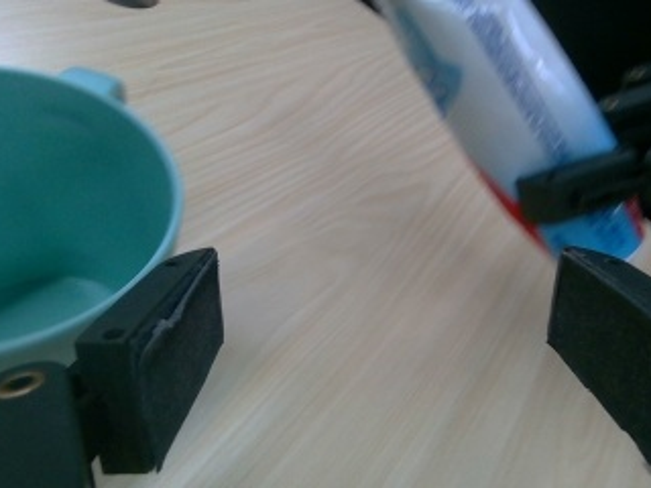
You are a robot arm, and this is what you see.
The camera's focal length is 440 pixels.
[request] The spot at <361, 295> is how far from the camera?
[reply] About 24.9 centimeters
[request] What distance is the spot at <273, 458> from the camera at?
[reply] About 18.4 centimeters
[request] Estimate depth: the mug @ <25, 202>.
[reply] About 15.8 centimeters
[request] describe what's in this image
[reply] A teal mug sits on a light wood table at left, with black gripper fingers in the foreground and a blurry white, blue and red package held by another black gripper at upper right.
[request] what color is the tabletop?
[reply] It's a light beige wood color.
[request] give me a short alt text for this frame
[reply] Wrist camera view of a wooden table with a teal mug and a colorful package held by a second black gripper.
